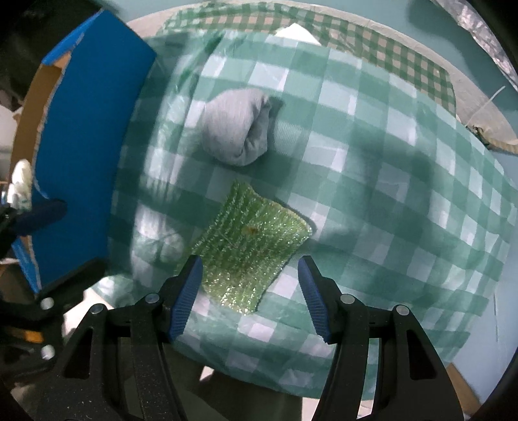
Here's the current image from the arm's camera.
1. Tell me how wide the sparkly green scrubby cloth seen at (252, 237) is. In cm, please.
About 7.3 centimetres.
